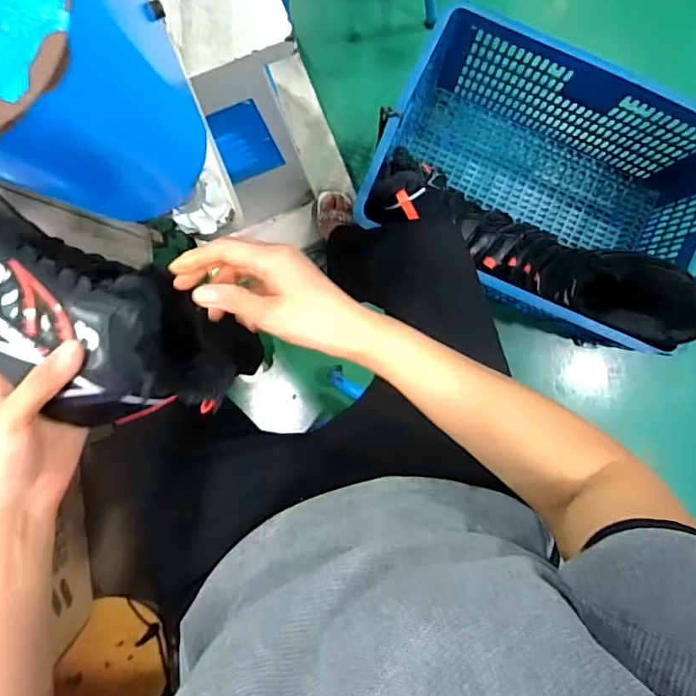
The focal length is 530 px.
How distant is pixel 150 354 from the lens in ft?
1.261

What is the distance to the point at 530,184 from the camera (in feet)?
3.630

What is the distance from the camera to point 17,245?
0.378 m

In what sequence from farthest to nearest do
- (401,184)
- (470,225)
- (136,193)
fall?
(470,225)
(401,184)
(136,193)

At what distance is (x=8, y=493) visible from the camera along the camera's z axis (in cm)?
35.3

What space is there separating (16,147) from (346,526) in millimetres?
339

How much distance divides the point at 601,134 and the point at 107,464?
1.230m

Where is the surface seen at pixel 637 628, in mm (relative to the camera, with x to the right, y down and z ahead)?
(132, 126, 244)

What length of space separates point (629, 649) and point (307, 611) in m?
0.162

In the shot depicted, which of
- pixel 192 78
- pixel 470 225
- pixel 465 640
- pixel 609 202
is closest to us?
pixel 465 640

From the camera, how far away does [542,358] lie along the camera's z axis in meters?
1.155

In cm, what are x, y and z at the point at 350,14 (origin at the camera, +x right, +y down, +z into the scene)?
(0.9, -73.0, 110.4)

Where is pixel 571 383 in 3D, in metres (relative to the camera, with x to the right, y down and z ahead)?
(0.511, 0.076, 1.188)

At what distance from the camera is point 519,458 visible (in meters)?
0.365

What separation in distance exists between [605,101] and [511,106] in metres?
0.202

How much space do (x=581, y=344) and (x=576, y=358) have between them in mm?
43

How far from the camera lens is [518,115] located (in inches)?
41.91

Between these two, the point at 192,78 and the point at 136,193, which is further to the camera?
the point at 192,78

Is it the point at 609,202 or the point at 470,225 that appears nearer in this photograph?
the point at 470,225

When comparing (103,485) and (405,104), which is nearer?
(405,104)

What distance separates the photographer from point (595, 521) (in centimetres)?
35.5

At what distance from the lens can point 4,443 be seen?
346 millimetres

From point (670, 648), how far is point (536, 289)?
0.838 m
